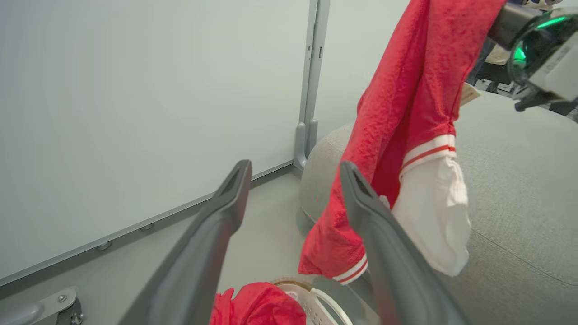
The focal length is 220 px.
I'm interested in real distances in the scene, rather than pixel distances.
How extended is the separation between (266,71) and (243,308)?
57.6cm

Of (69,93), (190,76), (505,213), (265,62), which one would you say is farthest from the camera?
(265,62)

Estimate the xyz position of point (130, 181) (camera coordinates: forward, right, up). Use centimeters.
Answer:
(52.9, -39.4, -6.8)

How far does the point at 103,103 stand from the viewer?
425 millimetres

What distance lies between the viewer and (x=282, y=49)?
0.643 metres

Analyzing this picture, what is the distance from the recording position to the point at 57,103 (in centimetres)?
37.7

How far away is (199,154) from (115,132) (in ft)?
0.677

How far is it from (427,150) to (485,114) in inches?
27.21

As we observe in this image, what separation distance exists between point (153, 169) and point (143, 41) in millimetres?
299

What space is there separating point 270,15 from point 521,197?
26.16 inches

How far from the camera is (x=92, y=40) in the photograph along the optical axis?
0.371 metres

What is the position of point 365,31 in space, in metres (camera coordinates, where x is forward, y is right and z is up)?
(0.829, 0.288, 0.470)

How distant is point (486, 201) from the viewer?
355mm

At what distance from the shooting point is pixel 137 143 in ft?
1.650

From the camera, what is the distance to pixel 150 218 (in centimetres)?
61.1

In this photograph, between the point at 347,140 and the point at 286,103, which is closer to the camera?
the point at 347,140

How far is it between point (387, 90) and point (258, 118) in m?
0.532

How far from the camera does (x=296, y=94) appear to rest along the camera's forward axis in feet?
2.492

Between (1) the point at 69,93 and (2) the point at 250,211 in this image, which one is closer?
(1) the point at 69,93

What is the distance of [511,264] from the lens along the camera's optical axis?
0.298 metres

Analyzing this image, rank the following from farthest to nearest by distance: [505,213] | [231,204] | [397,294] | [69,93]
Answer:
[69,93]
[505,213]
[231,204]
[397,294]

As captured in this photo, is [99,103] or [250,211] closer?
[99,103]

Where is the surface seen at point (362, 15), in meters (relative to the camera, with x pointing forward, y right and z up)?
(0.778, 0.261, 0.503)
